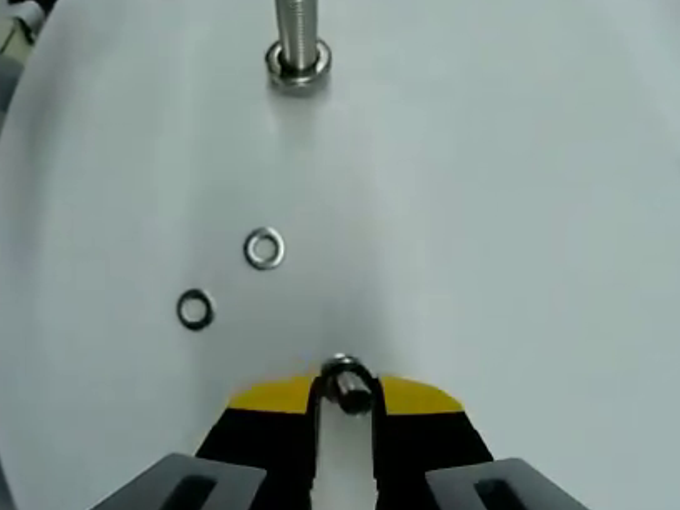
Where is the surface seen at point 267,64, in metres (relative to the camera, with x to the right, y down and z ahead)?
(-0.038, -0.100, 0.165)

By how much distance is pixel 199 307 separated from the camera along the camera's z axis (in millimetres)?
154

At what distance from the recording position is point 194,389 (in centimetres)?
14.6

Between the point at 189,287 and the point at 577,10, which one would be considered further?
the point at 577,10

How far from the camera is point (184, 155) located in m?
0.17

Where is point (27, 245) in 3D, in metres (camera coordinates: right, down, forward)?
(-0.188, 0.000, 0.152)

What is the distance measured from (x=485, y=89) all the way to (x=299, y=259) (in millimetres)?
152

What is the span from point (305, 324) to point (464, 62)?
0.597 feet

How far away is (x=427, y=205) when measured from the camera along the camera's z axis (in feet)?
0.56

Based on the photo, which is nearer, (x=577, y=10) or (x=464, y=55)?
(x=464, y=55)

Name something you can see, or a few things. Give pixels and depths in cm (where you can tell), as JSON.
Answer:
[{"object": "small bolt", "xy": [347, 387]}, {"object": "large upright bolt", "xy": [297, 19], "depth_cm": 13.0}]

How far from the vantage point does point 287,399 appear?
90 mm

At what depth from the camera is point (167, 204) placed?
16.2 cm

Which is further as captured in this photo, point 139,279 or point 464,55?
point 464,55

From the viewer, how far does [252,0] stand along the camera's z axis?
0.20 metres

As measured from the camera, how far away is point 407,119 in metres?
0.18

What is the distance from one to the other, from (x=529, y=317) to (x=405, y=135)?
0.12 metres

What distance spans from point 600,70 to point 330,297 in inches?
11.03
